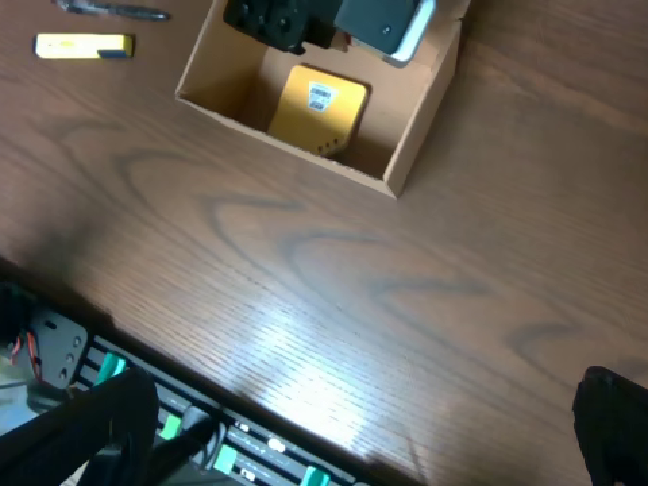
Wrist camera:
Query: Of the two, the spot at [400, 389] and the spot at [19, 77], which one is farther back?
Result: the spot at [19, 77]
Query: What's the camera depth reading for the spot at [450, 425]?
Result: around 15.8 inches
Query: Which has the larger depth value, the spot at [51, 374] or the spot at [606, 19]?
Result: the spot at [51, 374]
